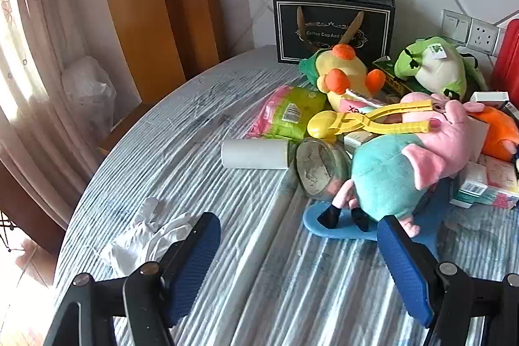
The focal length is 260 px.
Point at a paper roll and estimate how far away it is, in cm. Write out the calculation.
Location: (256, 154)
Edge pixels: (220, 153), (288, 154)
Apparent span = √((288 - 220)² + (154 - 153)²) = 68 px
Real span ≈ 9.9 cm
Distance = focal length · real span / apparent span = 260 · 9.9 / 68 = 37.9 cm
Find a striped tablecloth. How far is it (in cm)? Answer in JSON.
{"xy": [297, 326], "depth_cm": 22.7}
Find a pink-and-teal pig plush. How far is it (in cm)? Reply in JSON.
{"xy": [402, 172], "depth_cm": 26.5}
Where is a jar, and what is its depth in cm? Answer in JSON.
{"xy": [322, 168], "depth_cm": 34.1}
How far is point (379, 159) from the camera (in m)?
0.28
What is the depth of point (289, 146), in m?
0.37
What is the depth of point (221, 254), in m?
0.29
